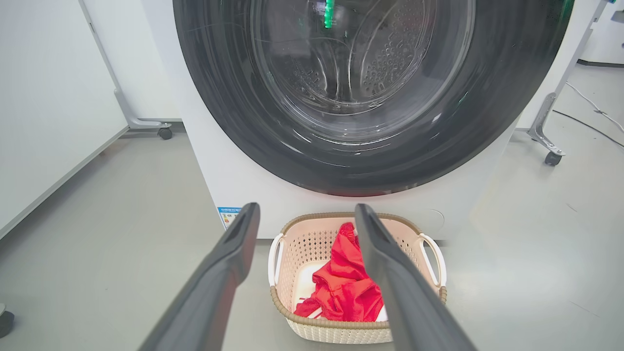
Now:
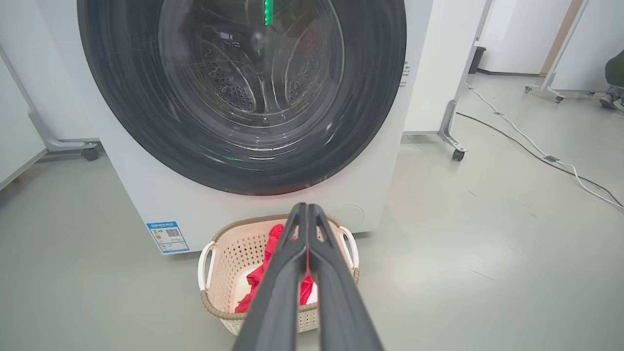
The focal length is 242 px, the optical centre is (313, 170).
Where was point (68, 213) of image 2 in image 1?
[145, 186]
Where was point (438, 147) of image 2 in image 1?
[525, 147]
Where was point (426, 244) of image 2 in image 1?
[516, 263]
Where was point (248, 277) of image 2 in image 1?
[314, 275]
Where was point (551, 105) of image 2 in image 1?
out of view
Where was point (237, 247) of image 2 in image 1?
[302, 241]
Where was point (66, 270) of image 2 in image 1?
[142, 240]
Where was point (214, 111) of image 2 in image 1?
[296, 96]
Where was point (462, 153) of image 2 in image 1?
[558, 157]
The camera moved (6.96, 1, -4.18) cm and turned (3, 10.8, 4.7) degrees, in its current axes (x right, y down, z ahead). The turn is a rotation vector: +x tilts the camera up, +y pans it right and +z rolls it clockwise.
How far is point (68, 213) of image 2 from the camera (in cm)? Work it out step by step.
Same point in image 1: (145, 186)
Lens distortion: too large to triangulate
Depth by eye: about 73.7 cm
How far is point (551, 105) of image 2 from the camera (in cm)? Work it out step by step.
Same point in image 1: out of view, so can't triangulate
Depth by eye: about 191.9 cm
